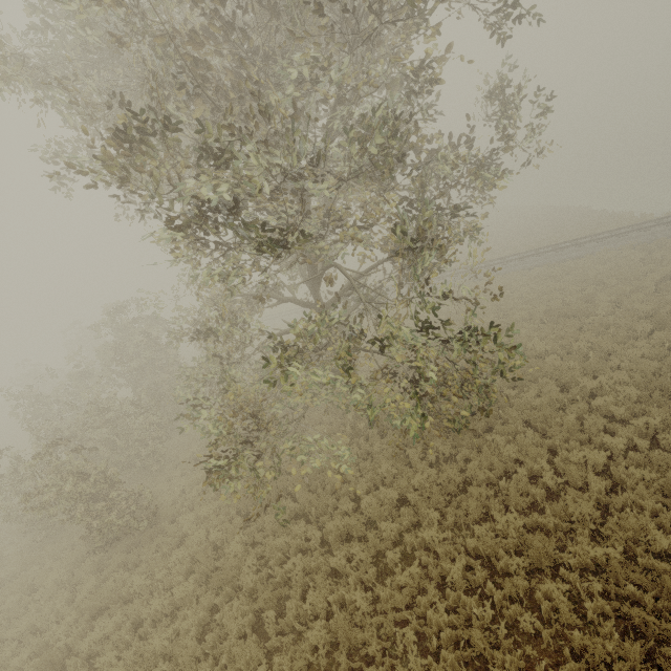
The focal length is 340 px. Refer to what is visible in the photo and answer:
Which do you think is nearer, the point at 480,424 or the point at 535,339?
the point at 480,424

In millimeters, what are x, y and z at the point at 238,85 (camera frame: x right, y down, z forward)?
(-1603, -4134, 5547)

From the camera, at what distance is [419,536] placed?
27.4 ft

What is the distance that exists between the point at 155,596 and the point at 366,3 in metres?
14.6

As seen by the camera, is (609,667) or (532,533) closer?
(609,667)

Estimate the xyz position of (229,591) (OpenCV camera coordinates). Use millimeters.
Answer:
(-2775, 6686, 8750)

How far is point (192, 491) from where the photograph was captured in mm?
12680

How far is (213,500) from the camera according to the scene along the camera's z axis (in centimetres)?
1261

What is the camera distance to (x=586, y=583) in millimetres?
6328

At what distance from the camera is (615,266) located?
19.7 metres

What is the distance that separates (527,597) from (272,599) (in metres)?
5.68

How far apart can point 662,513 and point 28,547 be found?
68.1 feet

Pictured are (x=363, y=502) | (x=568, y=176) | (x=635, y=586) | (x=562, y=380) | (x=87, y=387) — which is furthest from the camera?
(x=568, y=176)

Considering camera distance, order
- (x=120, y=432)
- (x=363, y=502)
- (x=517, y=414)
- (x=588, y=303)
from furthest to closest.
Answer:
(x=588, y=303), (x=120, y=432), (x=517, y=414), (x=363, y=502)

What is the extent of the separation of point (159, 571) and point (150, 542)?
5.24ft

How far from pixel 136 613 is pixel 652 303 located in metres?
21.2

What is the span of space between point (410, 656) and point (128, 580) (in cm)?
880

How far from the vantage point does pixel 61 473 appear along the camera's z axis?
11.0m

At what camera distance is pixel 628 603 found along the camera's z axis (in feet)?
18.6

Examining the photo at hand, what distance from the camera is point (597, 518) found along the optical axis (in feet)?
23.8

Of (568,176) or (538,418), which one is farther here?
(568,176)
